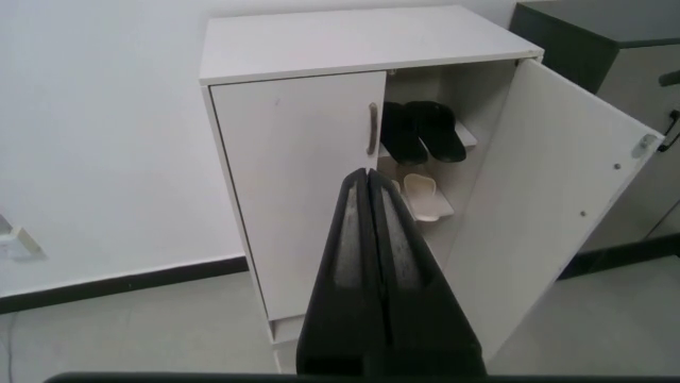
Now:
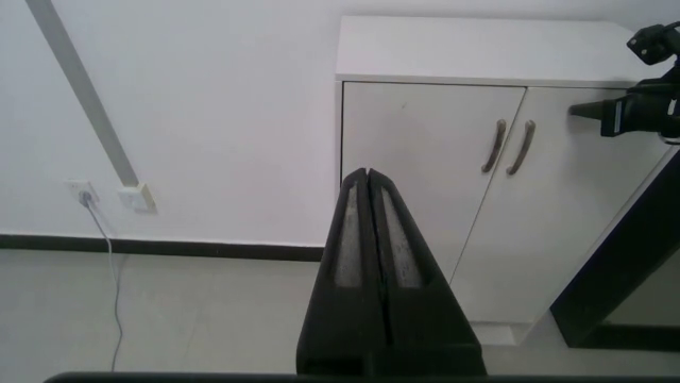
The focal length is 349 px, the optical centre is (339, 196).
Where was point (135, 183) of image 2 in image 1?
[8, 229]
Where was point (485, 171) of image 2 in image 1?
[369, 154]
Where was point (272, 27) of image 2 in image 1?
[135, 37]
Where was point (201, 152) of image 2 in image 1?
[84, 181]
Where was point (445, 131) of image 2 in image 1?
[323, 121]
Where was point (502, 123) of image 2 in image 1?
[373, 107]
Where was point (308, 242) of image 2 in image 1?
[228, 254]
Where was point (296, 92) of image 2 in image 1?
[178, 102]
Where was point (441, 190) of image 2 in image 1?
[334, 179]
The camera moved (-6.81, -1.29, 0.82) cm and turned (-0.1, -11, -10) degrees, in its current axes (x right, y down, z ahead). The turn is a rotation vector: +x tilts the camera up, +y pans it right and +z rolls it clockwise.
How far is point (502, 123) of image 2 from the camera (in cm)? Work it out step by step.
Match in image 1: (373, 107)
Lens distortion: small
Without the rotation = (373, 107) rotated by (0.1, 11, 10) degrees = (458, 116)
Parallax in x = 458 - 502 = -44 px
Pixels from centre = 458 - 339 = 119 px
Depth = (focal length · move right - pixels from centre · move ahead) / parallax = (349 · (-6.81) - 119 · 0.82) / (-44) = (-2376.69 - 97.58) / (-44) = -2474.27 / (-44) = 56.2 cm
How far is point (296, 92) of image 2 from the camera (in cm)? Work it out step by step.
Match in image 1: (178, 102)
Lens distortion: small
Without the rotation = (178, 102) rotated by (0.1, 11, 10) degrees = (270, 88)
Parallax in x = 270 - 296 = -26 px
Pixels from centre = 270 - 339 = -69 px
Depth = (focal length · move right - pixels from centre · move ahead) / parallax = (349 · (-6.81) - (-69) · 0.82) / (-26) = (-2376.69 - (-56.58)) / (-26) = -2320.11 / (-26) = 89.2 cm
